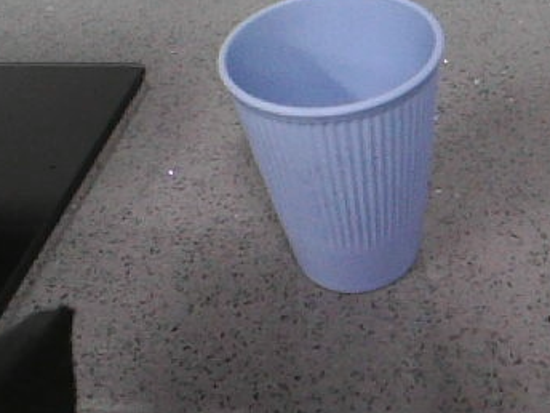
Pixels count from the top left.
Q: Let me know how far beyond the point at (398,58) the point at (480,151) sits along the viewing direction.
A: about 0.084 m
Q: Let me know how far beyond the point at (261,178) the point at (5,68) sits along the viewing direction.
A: about 0.105 m
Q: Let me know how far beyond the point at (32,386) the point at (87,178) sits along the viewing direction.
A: about 0.323 m
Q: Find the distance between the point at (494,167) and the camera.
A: about 0.379 m
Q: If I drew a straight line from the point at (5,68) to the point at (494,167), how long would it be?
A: about 0.313 m
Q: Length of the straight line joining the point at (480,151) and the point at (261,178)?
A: about 0.113 m
